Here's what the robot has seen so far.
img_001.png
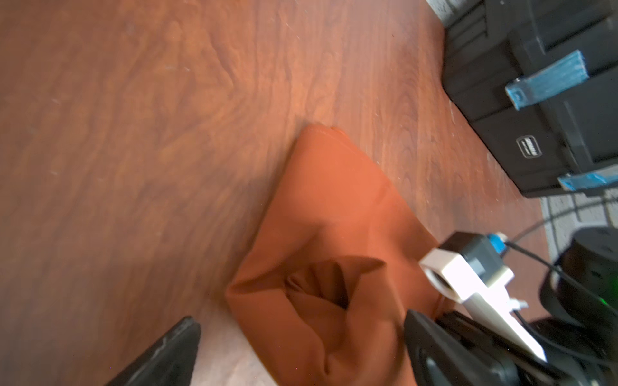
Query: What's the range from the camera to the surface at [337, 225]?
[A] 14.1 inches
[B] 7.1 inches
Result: B
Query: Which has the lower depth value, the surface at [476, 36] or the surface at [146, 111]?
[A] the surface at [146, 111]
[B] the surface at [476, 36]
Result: A
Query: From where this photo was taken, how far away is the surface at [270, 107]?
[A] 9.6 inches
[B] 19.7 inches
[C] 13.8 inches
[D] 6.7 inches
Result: D
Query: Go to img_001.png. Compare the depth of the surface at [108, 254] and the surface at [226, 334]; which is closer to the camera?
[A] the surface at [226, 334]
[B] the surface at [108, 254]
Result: B
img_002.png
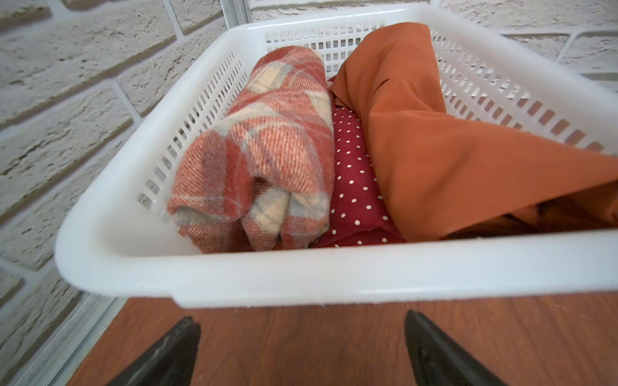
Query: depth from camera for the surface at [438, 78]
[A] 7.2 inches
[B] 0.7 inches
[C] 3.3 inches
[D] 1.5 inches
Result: A
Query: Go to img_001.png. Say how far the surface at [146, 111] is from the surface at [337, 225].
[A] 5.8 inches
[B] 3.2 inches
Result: A
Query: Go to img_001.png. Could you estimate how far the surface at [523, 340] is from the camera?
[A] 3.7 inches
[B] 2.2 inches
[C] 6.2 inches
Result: C
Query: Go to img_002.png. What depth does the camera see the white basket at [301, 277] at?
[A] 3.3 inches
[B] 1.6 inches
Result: A
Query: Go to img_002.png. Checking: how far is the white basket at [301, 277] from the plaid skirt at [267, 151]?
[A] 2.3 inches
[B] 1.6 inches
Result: A
